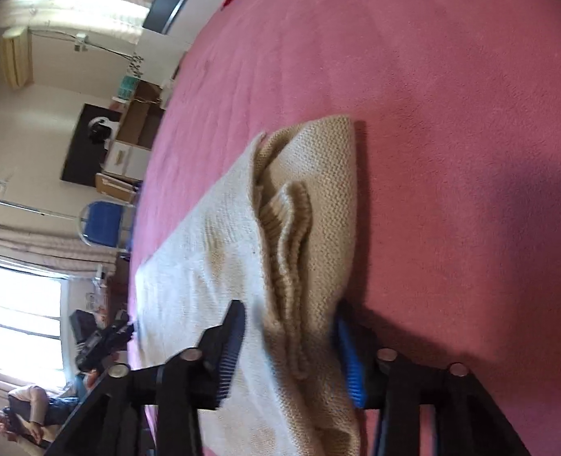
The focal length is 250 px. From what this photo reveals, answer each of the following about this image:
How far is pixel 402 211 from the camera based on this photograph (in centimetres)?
9.9

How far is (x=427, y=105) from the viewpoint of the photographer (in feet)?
0.307

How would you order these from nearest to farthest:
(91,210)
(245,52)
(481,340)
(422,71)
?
(481,340) < (422,71) < (245,52) < (91,210)

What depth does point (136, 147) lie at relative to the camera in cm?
168.7

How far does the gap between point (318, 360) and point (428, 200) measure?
0.085 meters

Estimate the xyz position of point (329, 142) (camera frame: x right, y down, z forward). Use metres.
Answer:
(0.024, -0.042, 0.116)

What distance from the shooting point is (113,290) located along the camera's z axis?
1.430 meters

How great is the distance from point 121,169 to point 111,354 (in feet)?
5.474

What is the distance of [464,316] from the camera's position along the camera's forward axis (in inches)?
2.71

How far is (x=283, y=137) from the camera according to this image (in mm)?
149

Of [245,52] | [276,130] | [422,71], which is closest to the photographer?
[422,71]

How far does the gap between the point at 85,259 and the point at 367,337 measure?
2104 millimetres

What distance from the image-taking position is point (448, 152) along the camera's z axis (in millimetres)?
84

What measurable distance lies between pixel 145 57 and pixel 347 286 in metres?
2.132

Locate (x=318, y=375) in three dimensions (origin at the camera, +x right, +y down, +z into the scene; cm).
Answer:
(1.7, 6.8, 10.0)

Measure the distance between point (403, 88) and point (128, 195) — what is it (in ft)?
6.315

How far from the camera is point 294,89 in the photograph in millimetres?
180

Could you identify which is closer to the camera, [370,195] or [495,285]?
[495,285]

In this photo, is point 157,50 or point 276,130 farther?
point 157,50

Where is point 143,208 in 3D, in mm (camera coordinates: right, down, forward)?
(-438, -65, 711)

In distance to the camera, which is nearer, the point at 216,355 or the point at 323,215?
the point at 216,355

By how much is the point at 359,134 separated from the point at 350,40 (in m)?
0.089

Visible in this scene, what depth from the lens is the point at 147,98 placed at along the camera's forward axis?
177.2 cm
